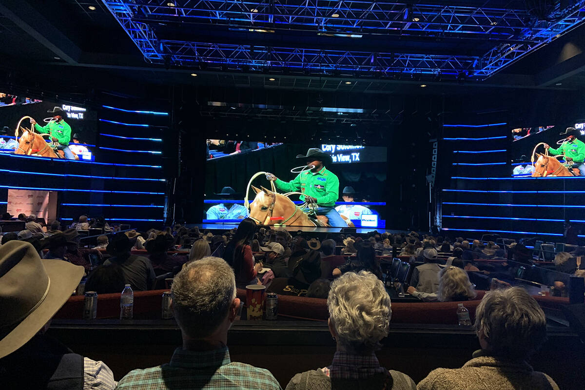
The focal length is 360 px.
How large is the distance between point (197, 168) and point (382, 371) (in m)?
13.5

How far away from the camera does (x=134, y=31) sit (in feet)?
31.9

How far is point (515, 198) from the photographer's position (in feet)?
42.3

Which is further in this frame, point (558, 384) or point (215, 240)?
point (215, 240)

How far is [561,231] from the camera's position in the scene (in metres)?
11.4

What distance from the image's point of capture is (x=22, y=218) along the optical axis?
33.0ft

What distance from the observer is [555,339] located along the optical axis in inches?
81.1

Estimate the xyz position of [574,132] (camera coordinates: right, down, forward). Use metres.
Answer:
(8.76, -1.95, 11.14)

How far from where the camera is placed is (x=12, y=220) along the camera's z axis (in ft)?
31.2

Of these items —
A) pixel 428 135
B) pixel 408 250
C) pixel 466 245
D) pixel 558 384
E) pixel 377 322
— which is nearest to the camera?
pixel 377 322

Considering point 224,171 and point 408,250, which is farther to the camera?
point 224,171

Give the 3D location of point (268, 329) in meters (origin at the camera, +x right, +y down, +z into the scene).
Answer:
(-0.14, 0.76, 2.03)

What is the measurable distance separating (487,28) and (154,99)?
37.7ft

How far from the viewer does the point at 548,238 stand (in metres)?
11.8

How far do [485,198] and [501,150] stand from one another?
1.88 m

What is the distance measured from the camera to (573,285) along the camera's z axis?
2.38 m

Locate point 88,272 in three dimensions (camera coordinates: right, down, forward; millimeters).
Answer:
(-2545, 970, 4465)

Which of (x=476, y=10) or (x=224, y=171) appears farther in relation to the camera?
(x=224, y=171)

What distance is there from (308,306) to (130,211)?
12.9 meters

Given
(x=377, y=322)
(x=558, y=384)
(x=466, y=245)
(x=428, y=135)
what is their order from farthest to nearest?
1. (x=428, y=135)
2. (x=466, y=245)
3. (x=558, y=384)
4. (x=377, y=322)

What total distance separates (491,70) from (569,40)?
6.69 ft

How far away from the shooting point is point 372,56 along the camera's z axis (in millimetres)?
10070

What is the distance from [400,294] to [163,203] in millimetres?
12238
